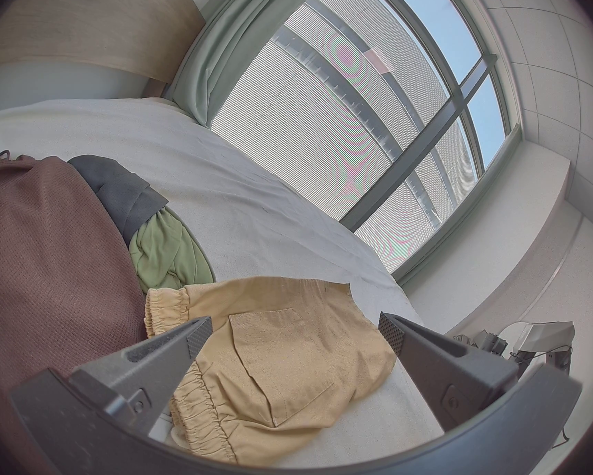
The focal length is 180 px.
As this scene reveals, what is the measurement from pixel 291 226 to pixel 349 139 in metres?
0.942

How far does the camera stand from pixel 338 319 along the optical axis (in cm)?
37.2

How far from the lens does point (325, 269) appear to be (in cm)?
52.9

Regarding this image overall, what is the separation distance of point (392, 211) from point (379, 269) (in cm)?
63.9

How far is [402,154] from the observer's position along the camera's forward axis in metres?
1.270

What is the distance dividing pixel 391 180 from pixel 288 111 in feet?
3.113

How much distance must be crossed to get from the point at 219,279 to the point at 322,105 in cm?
118.5

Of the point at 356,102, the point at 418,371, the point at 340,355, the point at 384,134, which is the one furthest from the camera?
the point at 384,134

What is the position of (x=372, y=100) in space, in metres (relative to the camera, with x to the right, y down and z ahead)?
(0.537, -0.950, 0.987)

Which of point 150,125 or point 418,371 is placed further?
point 150,125

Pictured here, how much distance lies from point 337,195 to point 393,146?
0.622 metres

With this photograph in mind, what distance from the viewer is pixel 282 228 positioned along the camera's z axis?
53.0cm

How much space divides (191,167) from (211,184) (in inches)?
2.94

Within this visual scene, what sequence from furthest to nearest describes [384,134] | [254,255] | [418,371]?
[384,134], [254,255], [418,371]

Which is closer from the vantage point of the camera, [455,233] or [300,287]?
[300,287]

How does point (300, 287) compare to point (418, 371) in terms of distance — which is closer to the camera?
point (418, 371)

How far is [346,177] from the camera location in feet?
4.324

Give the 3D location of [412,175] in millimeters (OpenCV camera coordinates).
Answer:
(987, -515, 1296)

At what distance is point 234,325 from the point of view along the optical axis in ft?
0.572

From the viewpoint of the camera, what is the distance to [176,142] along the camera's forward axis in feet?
1.398

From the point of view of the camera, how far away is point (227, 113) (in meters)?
0.863

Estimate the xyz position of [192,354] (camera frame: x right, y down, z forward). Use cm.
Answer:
(-4.9, 5.7, 6.9)

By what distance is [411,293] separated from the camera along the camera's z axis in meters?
1.781
